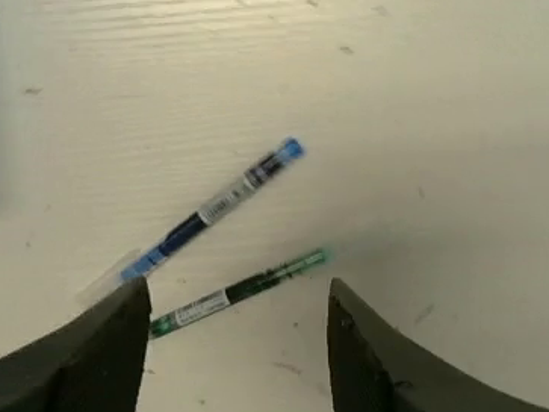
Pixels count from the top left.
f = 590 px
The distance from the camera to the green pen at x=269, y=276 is 29.3 centimeters.
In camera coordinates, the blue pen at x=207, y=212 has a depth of 28.8 centimeters.
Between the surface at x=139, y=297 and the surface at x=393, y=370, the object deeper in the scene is the surface at x=139, y=297.
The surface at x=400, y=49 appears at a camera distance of 26.5 centimeters.
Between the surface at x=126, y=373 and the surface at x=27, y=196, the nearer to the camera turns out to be the surface at x=126, y=373.
